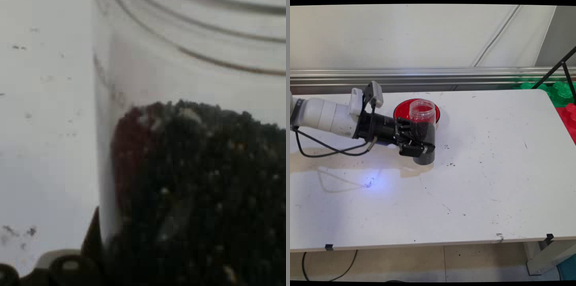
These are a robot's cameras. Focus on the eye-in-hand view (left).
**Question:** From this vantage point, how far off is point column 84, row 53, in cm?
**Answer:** That's 42.0 centimetres.

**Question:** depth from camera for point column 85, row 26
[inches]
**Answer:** About 17.4 inches from the camera.

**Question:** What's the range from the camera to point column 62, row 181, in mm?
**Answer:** 338 millimetres, roughly.

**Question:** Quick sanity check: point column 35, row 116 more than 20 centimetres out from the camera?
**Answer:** Yes.

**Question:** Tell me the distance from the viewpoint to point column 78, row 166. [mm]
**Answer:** Maybe 348 millimetres.

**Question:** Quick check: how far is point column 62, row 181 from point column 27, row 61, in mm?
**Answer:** They're about 103 millimetres apart.

